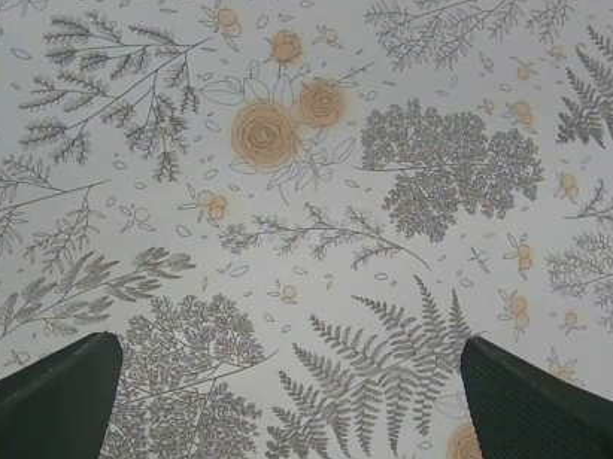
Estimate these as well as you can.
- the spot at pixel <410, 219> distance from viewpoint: 0.37 metres
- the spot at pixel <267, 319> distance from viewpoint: 0.34 metres
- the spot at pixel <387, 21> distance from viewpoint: 0.38 metres
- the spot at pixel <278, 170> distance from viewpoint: 0.35 metres
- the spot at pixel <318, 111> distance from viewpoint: 0.36 metres
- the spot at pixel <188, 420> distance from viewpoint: 0.32 metres
